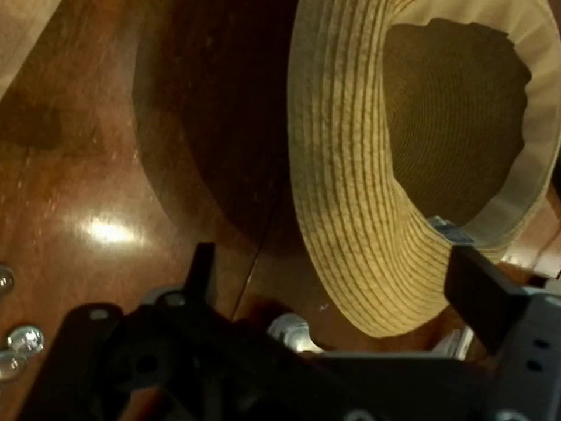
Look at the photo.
How far off is point (457, 355) from the straw hat at (340, 175), in inches?
Answer: 13.8 inches.
How much distance separates the camera from the straw hat at (340, 175), in inches?
Answer: 7.9 inches.
what is distance between point (442, 401) and point (100, 65)
I need it in inches.
Answer: 9.3 inches.
How far off is point (442, 401) from whoever took this picture, in inches?
Answer: 3.4 inches.
What's the distance to point (100, 65) from the camera position, in inches?
Answer: 9.4 inches.
